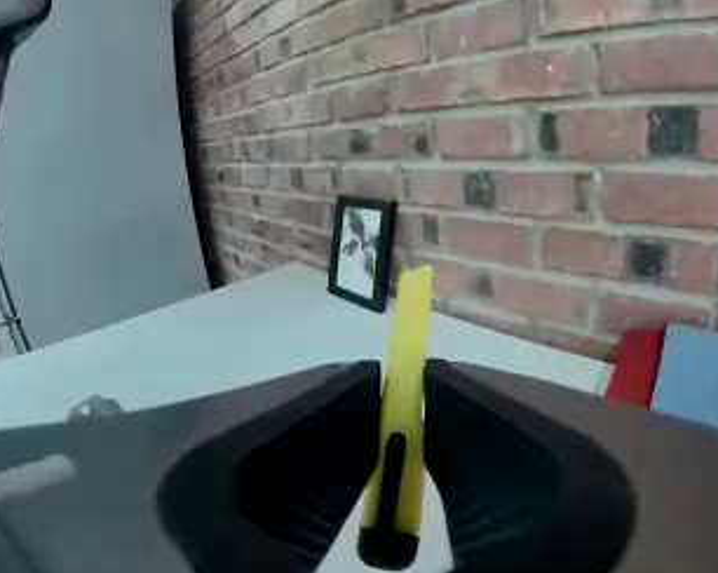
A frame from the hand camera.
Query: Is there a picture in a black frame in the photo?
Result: Yes, there is a picture in a black frame standing against the wall.
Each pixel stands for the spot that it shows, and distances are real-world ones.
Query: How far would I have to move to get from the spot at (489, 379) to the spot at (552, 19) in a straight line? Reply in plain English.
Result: Approximately 32.1 cm.
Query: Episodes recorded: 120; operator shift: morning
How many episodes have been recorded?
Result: 120 episodes have been recorded.
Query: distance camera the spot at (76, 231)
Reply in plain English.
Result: Roughly 71.8 cm.
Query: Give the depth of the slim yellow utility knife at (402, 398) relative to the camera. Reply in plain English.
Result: Somewhere near 11.6 cm.
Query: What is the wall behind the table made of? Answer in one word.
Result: Brick
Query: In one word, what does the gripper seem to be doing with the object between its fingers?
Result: Holding
